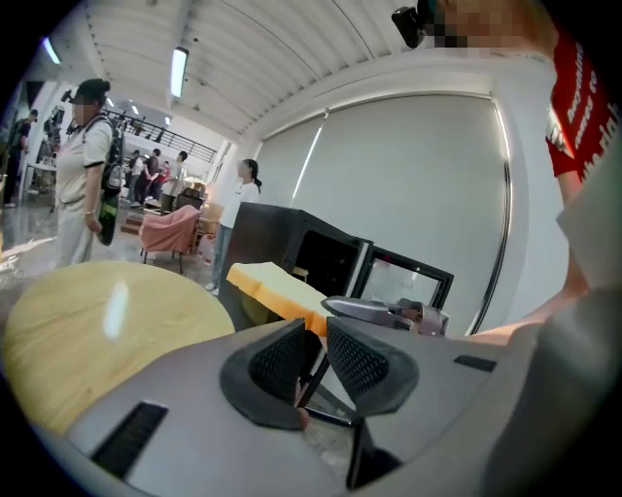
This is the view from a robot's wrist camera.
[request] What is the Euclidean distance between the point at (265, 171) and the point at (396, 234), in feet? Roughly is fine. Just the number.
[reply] 7
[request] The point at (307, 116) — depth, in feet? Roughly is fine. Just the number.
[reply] 5
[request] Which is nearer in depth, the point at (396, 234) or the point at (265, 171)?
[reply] point at (396, 234)
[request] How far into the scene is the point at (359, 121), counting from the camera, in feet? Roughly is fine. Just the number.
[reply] 4
